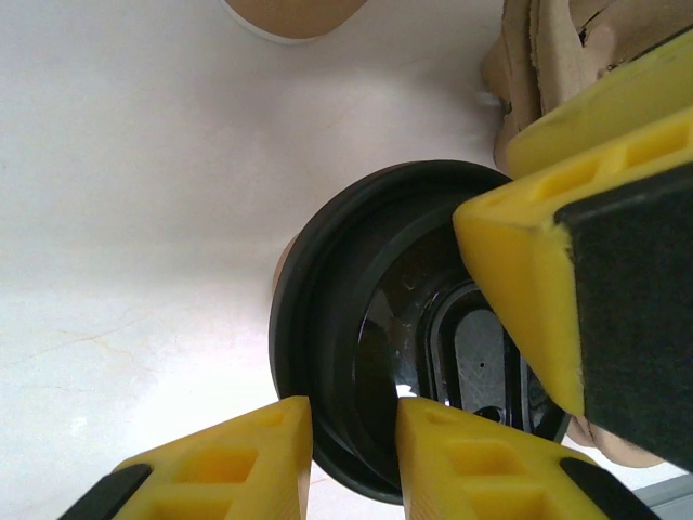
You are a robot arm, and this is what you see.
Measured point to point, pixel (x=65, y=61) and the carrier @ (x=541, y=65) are 170 millimetres apart.
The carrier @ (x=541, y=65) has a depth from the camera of 145 millimetres.
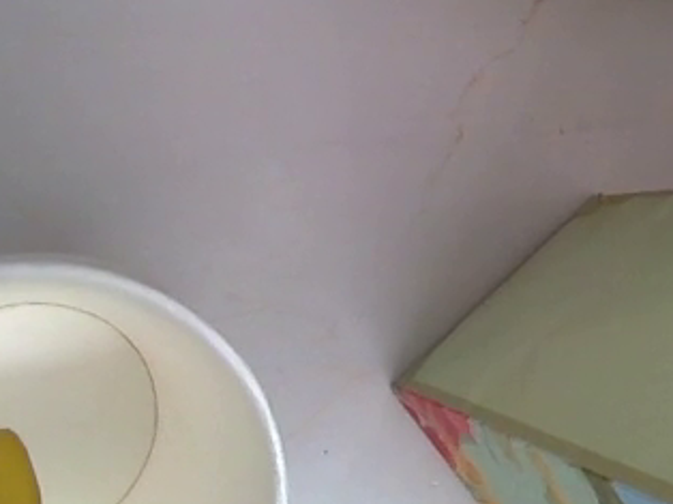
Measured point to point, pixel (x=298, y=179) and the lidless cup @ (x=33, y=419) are 105 millimetres apart.
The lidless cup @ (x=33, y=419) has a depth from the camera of 229 millimetres.
